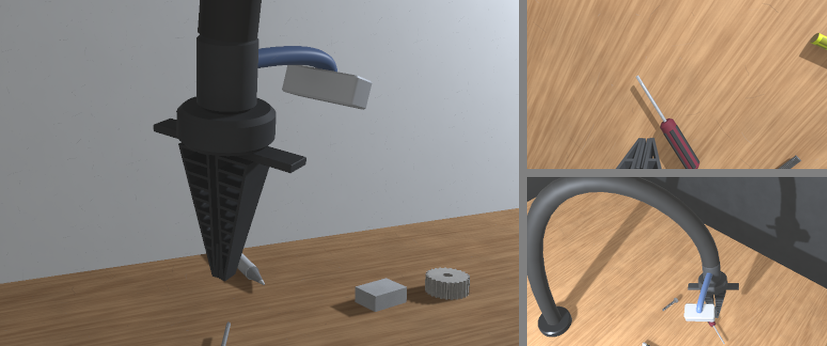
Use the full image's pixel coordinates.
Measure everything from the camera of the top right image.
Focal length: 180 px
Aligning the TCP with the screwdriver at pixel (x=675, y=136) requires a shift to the right.
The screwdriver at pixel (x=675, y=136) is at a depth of 20.2 centimetres.
